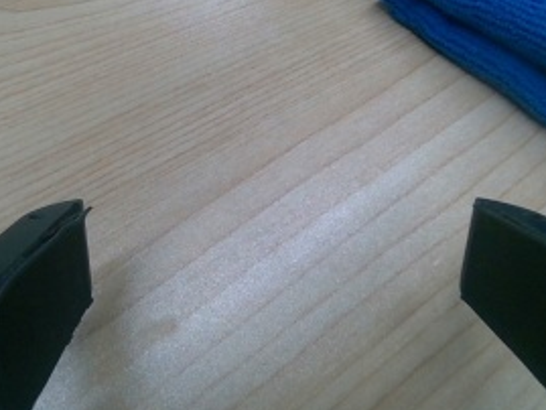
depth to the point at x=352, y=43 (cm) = 15
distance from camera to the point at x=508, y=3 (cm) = 14
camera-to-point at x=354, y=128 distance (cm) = 14
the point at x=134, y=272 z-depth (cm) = 11
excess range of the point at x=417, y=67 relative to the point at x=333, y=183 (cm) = 2
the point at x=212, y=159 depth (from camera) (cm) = 13
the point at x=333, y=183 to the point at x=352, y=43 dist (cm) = 6
